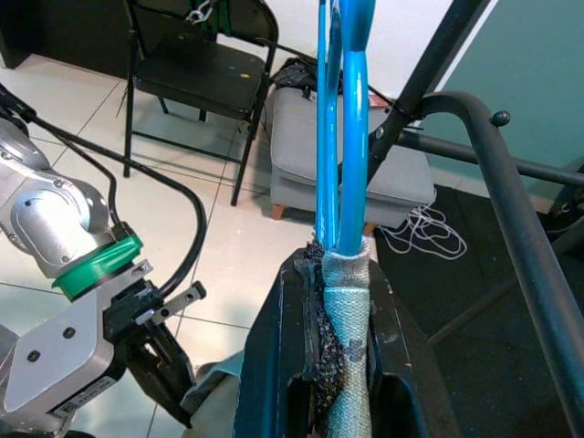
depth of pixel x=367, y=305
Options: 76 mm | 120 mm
76 mm

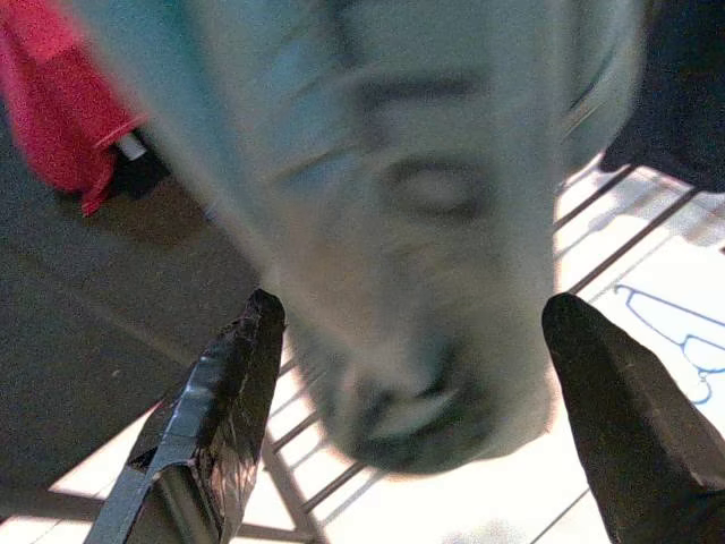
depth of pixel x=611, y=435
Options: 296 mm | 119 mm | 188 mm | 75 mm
75 mm

